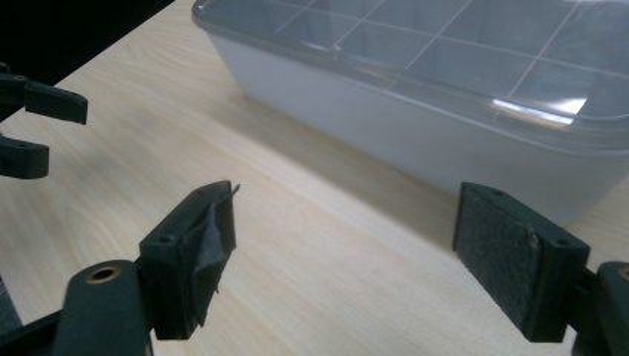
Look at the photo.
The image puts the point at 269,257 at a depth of 21.8 cm.
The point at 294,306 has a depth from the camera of 19.5 cm.
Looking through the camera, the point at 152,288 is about 6.6 cm away.
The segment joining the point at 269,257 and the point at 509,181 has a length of 15.0 cm.
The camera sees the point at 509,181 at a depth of 16.3 cm.
